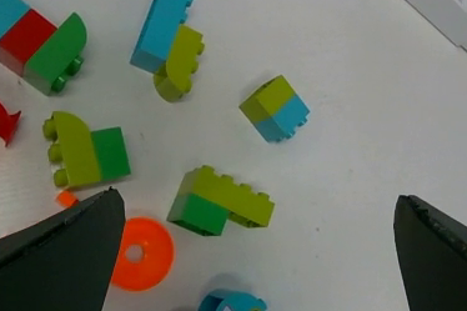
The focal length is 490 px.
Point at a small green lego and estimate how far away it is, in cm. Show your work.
Position in the image: (194, 212)
Endpoints: (173, 204), (224, 226)
Span in the image = √((224 − 173)² + (226 − 204)²) = 56 px
Actual span ≈ 3.8 cm
Depth = focal length × actual span / span in the image = 490 × 3.8 / 56 = 33.2 cm
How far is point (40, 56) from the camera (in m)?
0.30
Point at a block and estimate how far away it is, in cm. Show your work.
Position in the image: (171, 3)
Endpoints: (146, 18), (177, 30)
Span in the image = √((177 − 146)² + (30 − 18)²) = 33 px
Actual span ≈ 2.2 cm
Depth = focal length × actual span / span in the image = 490 × 2.2 / 33 = 32.7 cm
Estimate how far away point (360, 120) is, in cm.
45.7
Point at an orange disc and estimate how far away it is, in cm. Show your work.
Position in the image: (135, 275)
Endpoints: (137, 290), (154, 219)
Span in the image = √((154 − 137)² + (290 − 219)²) = 73 px
Actual span ≈ 4.6 cm
Depth = focal length × actual span / span in the image = 490 × 4.6 / 73 = 30.9 cm
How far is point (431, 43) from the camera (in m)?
0.52
